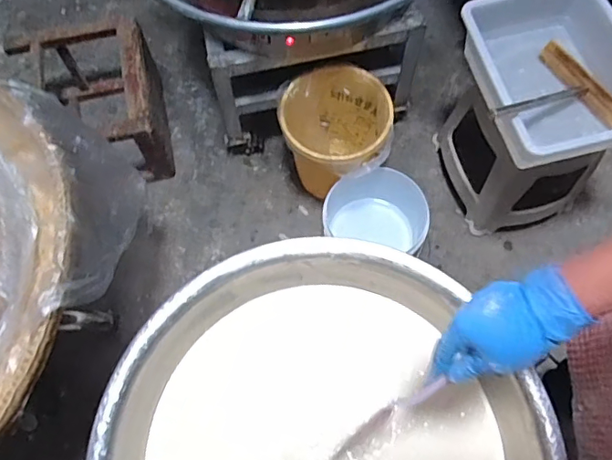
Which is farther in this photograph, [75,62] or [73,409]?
[75,62]

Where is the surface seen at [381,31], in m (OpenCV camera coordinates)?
(0.162, -0.426, 1.093)

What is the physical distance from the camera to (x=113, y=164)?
951 mm

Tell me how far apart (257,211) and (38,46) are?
65.6cm

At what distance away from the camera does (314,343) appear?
0.747 meters

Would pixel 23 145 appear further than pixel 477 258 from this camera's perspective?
No

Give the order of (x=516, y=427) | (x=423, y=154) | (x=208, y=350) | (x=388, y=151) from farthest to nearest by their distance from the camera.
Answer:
(x=423, y=154)
(x=388, y=151)
(x=208, y=350)
(x=516, y=427)

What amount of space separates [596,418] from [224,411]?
19.64 inches

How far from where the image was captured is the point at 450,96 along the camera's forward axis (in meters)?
1.445

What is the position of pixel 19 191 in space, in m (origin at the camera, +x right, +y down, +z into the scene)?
(-0.442, -0.060, 0.779)

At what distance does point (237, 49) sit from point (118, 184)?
0.394 meters

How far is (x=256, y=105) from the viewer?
1.200 m

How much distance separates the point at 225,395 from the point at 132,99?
0.781 m

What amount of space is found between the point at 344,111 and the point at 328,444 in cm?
82.2

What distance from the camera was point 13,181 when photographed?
781 millimetres

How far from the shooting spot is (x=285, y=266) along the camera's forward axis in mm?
708

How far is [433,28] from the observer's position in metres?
1.517

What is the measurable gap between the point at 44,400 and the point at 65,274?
56.9 cm

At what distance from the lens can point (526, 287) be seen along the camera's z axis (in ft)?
1.374

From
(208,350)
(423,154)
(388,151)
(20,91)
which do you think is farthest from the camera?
(423,154)

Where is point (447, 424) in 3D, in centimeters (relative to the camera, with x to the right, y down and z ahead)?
(19.4, 26.7, 69.6)

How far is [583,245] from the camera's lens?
1.258 meters
